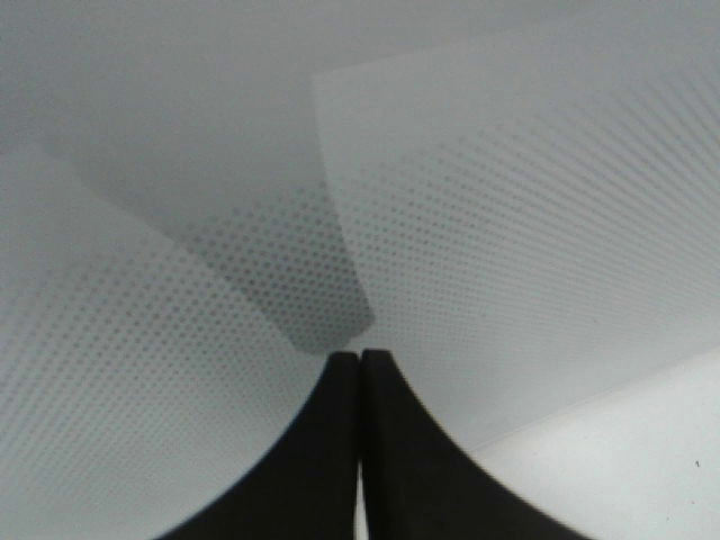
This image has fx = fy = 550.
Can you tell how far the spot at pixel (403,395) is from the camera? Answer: The spot at pixel (403,395) has a depth from the camera of 9.5 centimetres.
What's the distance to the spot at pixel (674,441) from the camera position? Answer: Relative to the camera, the spot at pixel (674,441) sits at a depth of 26.1 centimetres.
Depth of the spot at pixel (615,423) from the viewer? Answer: From where the picture was taken, the spot at pixel (615,423) is about 26.6 centimetres away.
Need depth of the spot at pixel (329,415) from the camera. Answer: The camera sees the spot at pixel (329,415) at a depth of 8.9 centimetres.
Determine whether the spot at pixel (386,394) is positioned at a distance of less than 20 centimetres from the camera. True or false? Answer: true
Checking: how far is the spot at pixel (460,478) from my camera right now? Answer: Along the camera's viewing axis, the spot at pixel (460,478) is 7.1 centimetres out.
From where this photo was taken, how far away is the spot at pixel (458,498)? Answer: From the viewpoint of this photo, the spot at pixel (458,498) is 6.7 centimetres away.
